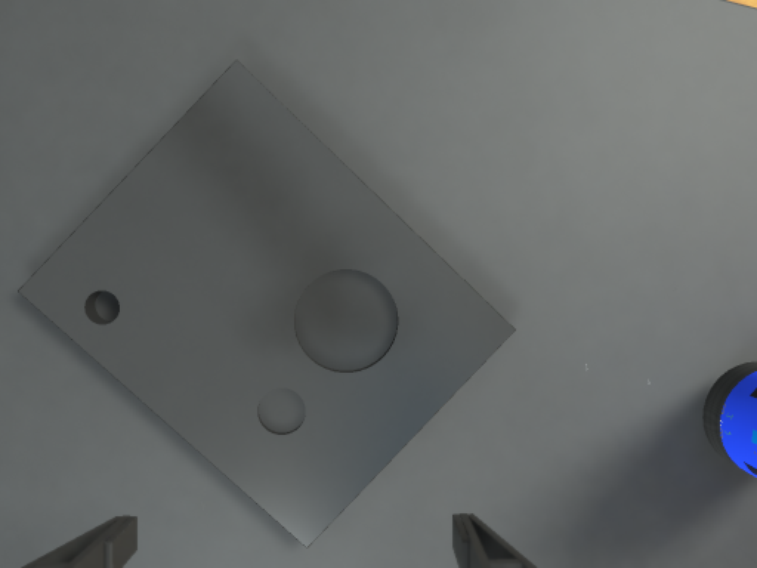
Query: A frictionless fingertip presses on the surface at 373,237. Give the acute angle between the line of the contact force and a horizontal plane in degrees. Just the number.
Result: 90
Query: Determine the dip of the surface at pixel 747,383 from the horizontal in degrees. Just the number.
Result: 90
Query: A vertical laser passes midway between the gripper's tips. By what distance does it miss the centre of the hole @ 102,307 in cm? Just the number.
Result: 11
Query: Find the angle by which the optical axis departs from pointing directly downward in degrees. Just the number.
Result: 5
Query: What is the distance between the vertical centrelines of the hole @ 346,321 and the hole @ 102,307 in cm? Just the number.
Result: 12
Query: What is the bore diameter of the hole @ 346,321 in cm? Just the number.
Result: 5
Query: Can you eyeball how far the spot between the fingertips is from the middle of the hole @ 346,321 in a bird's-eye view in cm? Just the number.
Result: 4
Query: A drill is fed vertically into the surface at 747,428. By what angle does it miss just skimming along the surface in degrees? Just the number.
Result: 0
